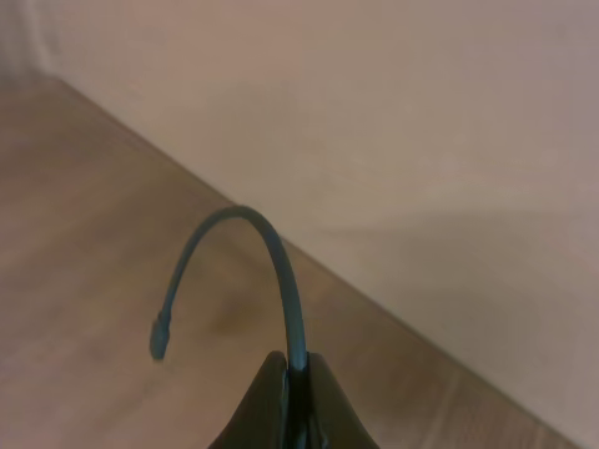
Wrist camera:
[INFO] farther from camera (the spot at column 402, row 405 vs the spot at column 5, row 165): spot at column 5, row 165
[INFO] camera-to-spot at column 459, row 24 distance (cm): 18
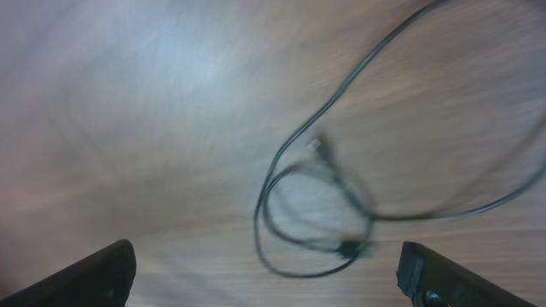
[INFO] farther from camera (the spot at column 488, row 226 vs the spot at column 470, row 284): spot at column 488, row 226
[INFO] camera-to-spot at column 382, row 294 distance (cm): 28
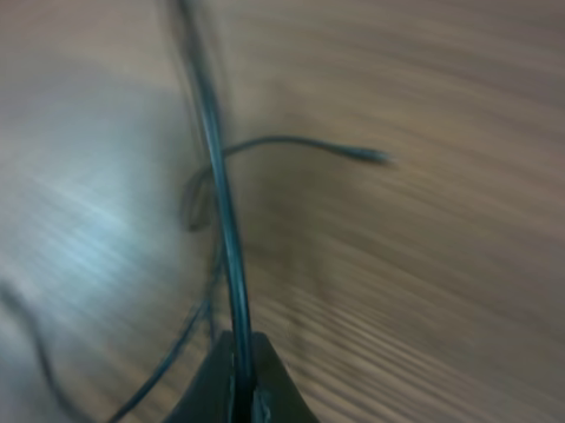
[INFO] farther from camera (the spot at column 480, row 164 vs the spot at column 525, row 308): spot at column 480, row 164
[INFO] camera-to-spot at column 112, row 330 distance (cm): 24
